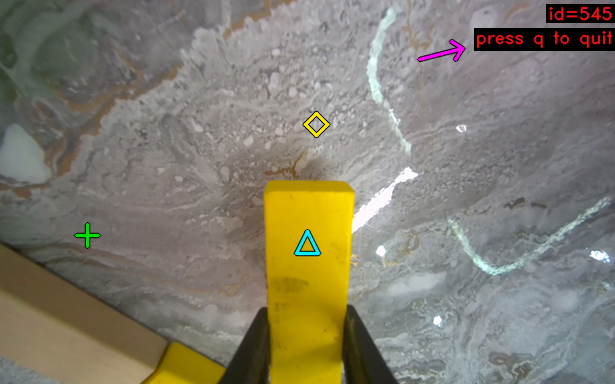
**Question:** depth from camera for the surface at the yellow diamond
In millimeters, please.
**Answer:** Its depth is about 88 mm.

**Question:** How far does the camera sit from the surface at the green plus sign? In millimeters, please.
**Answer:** It's 90 mm away.

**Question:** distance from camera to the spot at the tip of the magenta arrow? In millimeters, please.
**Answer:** Roughly 86 mm.

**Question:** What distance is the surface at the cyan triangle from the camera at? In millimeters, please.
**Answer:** Roughly 75 mm from the viewpoint.

